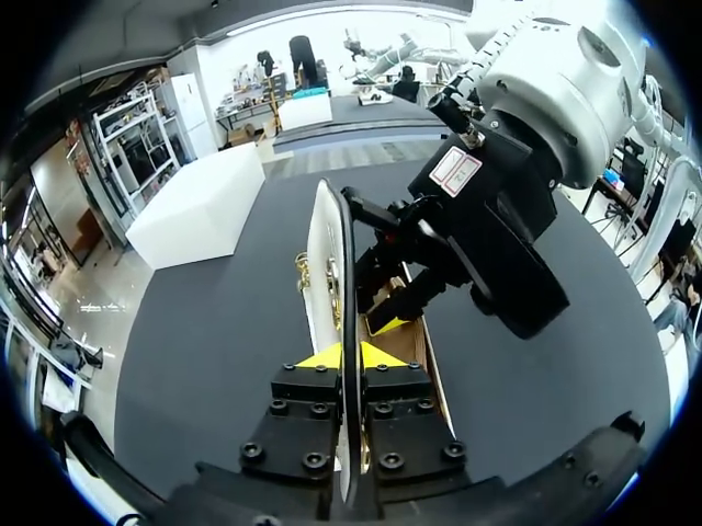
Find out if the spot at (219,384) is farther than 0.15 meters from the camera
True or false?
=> true
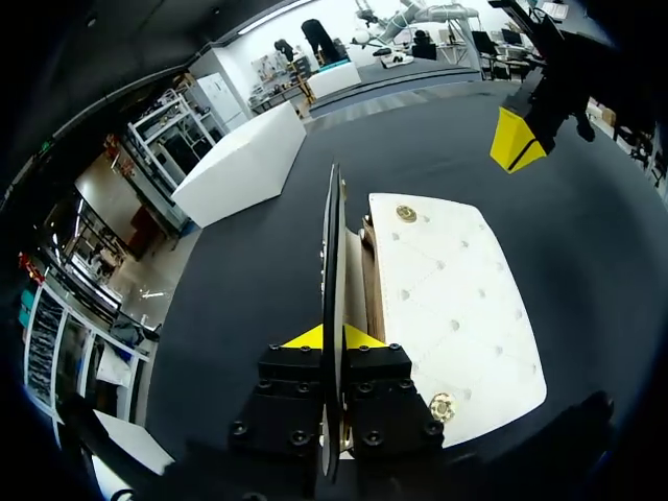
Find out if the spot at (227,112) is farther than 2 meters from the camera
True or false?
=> true
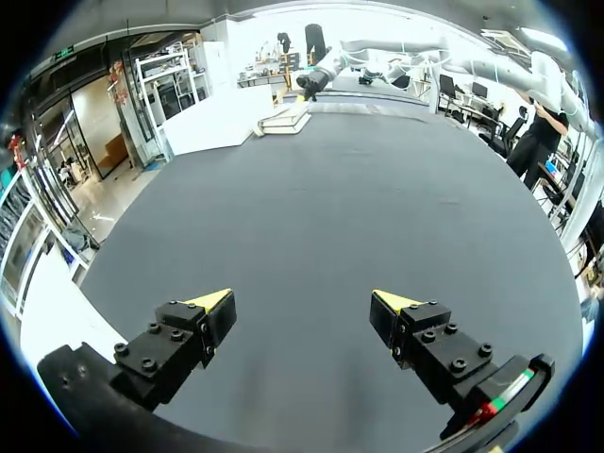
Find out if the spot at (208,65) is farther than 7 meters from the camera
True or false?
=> false
